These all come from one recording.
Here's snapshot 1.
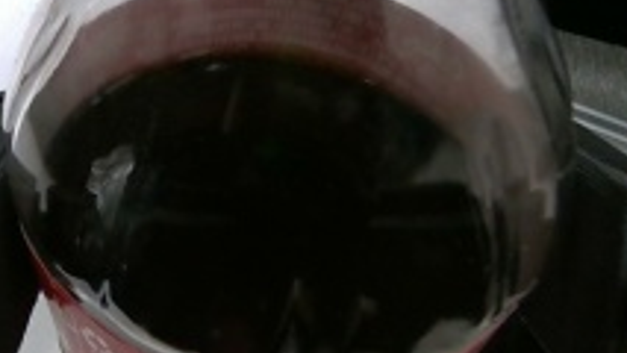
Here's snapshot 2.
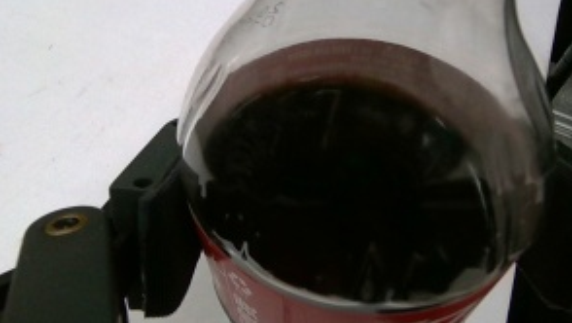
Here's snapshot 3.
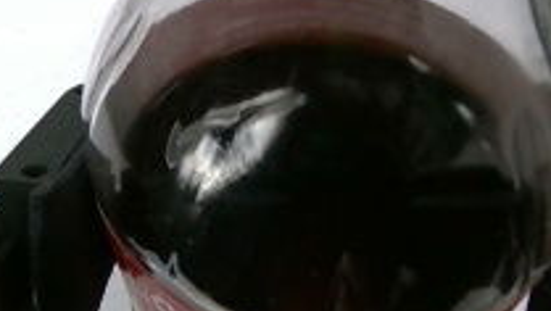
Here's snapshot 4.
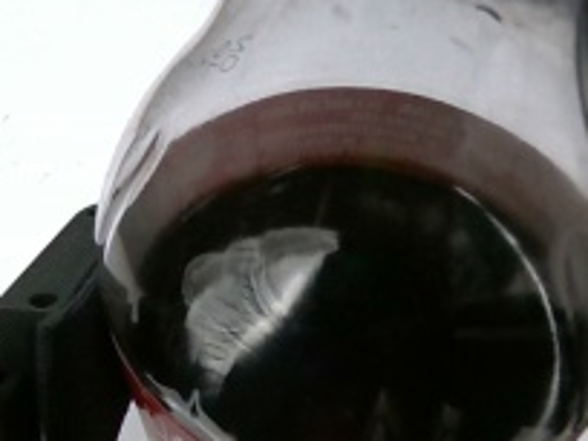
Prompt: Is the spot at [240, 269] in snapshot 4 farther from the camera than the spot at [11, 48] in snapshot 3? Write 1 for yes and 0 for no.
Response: 0

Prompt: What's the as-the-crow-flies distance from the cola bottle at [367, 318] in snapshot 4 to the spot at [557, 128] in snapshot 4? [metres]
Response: Approximately 0.029 metres

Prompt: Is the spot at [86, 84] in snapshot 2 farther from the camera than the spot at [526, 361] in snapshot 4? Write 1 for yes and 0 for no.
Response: 1

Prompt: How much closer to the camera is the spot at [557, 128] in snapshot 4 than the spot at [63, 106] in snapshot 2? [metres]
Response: 0.197 metres

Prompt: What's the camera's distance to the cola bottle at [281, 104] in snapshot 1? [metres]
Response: Approximately 0.064 metres

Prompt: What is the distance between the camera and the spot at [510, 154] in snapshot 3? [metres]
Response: Approximately 0.068 metres

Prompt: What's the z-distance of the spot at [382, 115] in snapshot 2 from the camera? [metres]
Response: Approximately 0.062 metres

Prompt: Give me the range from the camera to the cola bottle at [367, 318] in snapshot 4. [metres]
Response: Approximately 0.067 metres

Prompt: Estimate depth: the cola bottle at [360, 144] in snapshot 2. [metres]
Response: Approximately 0.063 metres

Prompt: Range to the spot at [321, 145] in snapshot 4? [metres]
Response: Approximately 0.068 metres

